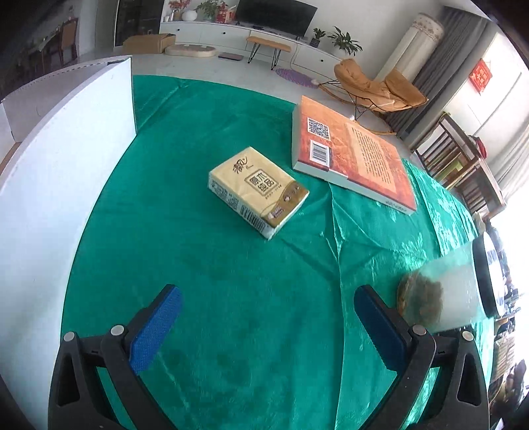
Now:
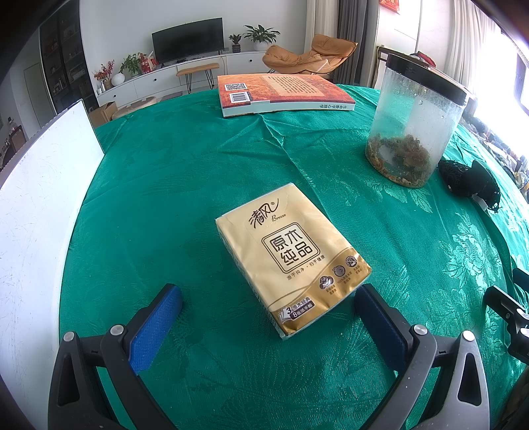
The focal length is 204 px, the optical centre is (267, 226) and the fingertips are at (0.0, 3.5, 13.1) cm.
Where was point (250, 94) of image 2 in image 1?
[332, 154]
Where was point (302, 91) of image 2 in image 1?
[379, 176]
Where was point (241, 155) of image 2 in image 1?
[297, 252]
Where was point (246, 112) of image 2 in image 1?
[318, 176]
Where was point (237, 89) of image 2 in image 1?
[320, 137]
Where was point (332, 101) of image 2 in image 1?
[399, 202]
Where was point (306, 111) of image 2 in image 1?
[371, 200]
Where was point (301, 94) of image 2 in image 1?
[378, 181]
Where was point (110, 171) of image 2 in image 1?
[136, 174]
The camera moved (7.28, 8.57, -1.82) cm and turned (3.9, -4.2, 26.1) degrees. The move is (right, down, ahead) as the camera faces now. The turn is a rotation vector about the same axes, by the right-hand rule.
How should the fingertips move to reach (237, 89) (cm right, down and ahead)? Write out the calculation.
Same point in image 1: (320, 137)
Lens distortion: too large to triangulate
Estimated depth ≈ 24.8 cm
Right of the camera ≈ -4.4 cm
Down from the camera ≈ -20.1 cm
From the fingertips = (right, down, depth) − fingertips = (-4.4, -20.1, 24.8) − (0.0, 3.5, 13.1) = (-4.4, -23.6, 11.7) cm
Between the fingers? no
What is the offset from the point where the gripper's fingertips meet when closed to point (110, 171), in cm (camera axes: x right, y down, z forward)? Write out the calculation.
Same point in image 1: (136, 174)
Lens distortion: too large to triangulate
Estimated depth ≈ 18.3 cm
Right of the camera ≈ -18.8 cm
Down from the camera ≈ -6.6 cm
From the fingertips = (right, down, depth) − fingertips = (-18.8, -6.6, 18.3) − (0.0, 3.5, 13.1) = (-18.8, -10.1, 5.2) cm
Between the fingers? no
